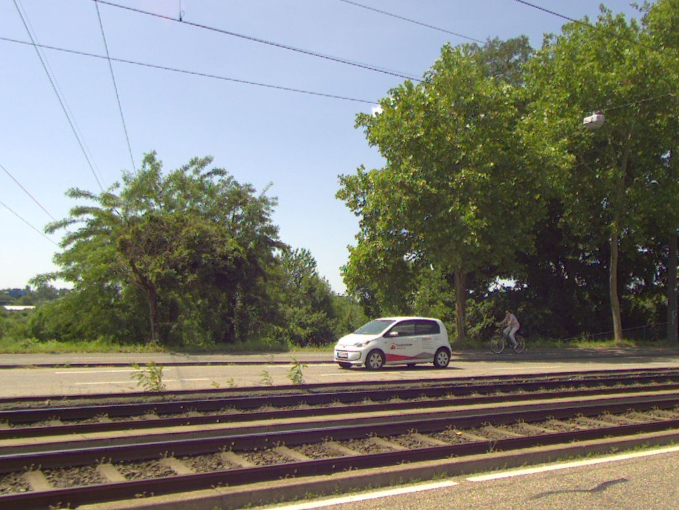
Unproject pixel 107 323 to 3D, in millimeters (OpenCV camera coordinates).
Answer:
(-12198, 3432, 34192)

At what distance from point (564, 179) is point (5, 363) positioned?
25273 mm

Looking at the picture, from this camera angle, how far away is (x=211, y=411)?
890 cm

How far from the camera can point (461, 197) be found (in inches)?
1056

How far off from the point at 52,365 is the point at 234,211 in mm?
25703

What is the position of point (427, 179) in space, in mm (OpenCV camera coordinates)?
(3302, -2715, 25612)

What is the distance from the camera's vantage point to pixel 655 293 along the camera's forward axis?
43114 mm

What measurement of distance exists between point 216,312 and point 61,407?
28.9 metres

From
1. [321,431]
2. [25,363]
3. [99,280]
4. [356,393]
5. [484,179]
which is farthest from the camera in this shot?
[99,280]

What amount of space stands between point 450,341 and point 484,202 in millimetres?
8296

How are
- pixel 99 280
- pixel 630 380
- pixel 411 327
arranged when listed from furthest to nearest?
pixel 99 280
pixel 411 327
pixel 630 380

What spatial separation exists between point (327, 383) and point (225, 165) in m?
27.7

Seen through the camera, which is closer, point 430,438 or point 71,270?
point 430,438

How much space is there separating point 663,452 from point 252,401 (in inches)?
242

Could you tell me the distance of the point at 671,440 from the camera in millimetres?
7410

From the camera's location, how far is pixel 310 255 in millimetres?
67147

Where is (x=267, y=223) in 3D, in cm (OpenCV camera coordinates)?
(-460, -186, 4201)

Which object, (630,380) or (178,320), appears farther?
(178,320)

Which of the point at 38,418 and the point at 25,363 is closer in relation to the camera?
the point at 38,418

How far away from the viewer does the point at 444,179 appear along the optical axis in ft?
85.2

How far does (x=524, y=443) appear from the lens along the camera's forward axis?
646 cm

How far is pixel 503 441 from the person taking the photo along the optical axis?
764 centimetres

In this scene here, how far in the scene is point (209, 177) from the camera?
39782 millimetres
